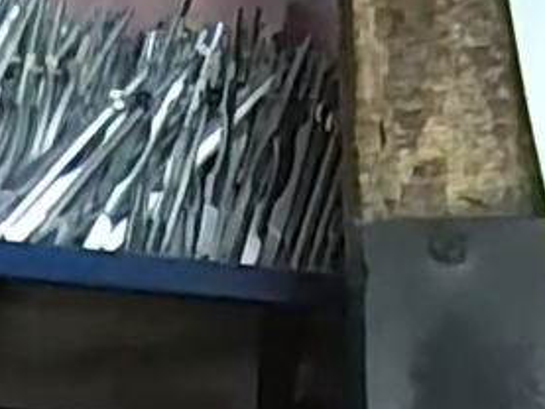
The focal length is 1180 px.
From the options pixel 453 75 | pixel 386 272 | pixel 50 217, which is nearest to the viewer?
pixel 386 272

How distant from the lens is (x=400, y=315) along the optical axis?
311 mm

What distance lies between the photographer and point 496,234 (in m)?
0.32

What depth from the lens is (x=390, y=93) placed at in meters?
0.35

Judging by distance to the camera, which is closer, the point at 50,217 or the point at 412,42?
the point at 412,42

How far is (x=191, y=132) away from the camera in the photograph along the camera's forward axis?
1.575 ft

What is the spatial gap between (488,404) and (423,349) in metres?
0.02

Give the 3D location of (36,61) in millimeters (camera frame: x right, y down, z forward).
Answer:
(-96, -58, 477)

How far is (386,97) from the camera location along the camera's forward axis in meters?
0.35

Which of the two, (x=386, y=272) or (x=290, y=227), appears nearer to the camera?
(x=386, y=272)

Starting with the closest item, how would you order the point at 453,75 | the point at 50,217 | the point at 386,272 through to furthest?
the point at 386,272 < the point at 453,75 < the point at 50,217

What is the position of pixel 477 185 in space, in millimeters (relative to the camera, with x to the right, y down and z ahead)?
(59, -5, 342)

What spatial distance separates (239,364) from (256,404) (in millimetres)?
20

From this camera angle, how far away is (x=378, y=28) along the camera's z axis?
0.36m

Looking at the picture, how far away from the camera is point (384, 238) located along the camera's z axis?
0.32 m

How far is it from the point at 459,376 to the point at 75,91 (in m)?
0.25

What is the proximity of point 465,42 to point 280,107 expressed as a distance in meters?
0.15

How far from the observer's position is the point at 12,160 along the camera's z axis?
0.48 m

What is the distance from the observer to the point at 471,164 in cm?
34.3

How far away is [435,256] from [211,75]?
188mm

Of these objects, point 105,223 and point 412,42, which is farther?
point 105,223

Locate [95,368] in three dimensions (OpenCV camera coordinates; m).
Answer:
(-0.079, 0.073, 0.528)

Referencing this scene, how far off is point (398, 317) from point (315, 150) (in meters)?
0.20
